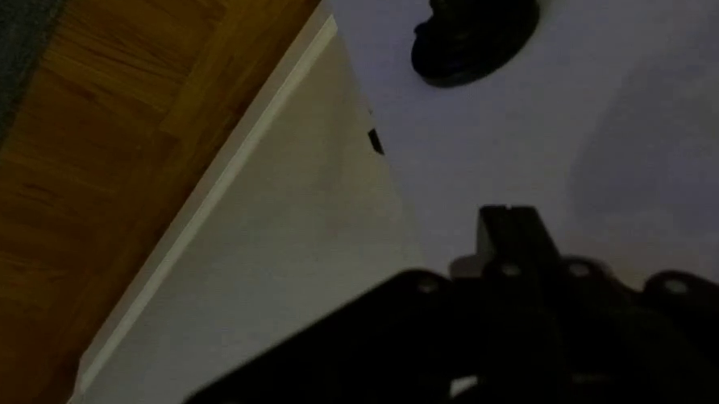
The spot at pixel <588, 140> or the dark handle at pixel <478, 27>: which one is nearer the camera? The spot at pixel <588, 140>.
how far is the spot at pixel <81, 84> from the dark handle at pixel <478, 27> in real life Approx. 113.7cm.
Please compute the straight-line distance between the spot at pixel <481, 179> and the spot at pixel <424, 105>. Approx. 6.2cm.
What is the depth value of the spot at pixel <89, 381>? Approx. 160.2cm.
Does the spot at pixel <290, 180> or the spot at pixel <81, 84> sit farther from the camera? The spot at pixel <81, 84>.
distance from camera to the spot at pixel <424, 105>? Approx. 27.3cm.
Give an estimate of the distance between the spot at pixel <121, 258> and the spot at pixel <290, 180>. Approx. 71.8cm.
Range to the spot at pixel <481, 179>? Approx. 22.5cm.
